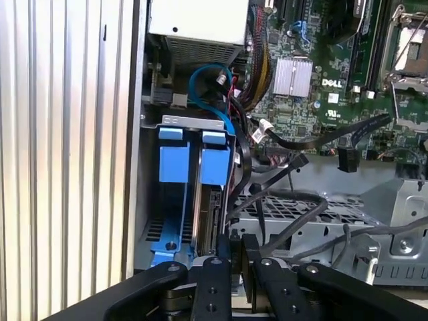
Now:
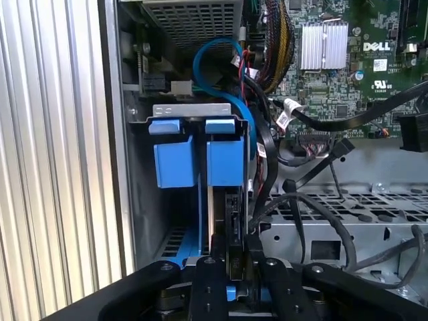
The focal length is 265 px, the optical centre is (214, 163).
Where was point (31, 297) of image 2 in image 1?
out of view
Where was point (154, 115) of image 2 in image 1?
[163, 123]
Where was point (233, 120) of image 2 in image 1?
[224, 134]
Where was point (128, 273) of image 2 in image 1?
[127, 249]
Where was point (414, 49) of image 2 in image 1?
[358, 90]
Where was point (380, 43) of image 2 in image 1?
[334, 81]
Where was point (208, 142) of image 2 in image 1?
[203, 149]
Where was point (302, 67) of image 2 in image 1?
[274, 91]
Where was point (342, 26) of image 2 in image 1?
[308, 63]
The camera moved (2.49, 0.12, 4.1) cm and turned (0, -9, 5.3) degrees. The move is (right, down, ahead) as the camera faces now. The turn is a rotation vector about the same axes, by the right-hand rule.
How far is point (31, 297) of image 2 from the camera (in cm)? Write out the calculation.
Match in image 1: out of view, so can't triangulate
Estimated depth ≈ 35.0 cm
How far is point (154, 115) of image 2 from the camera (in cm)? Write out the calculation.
Match in image 1: (163, 123)
Lens distortion: small
Corrected for the turn = (163, 123) rotated by (0, 9, -5.3) degrees = (202, 127)
Parallax in x = 202 - 154 = 48 px
Pixels from centre = 202 - 214 = -12 px
Depth = (focal length · move right - pixels from centre · move ahead) / parallax = (265 · 2.49 - (-12) · 4.1) / 48 = (659.85 - (-49.2)) / 48 = 709.05 / 48 = 14.8 cm
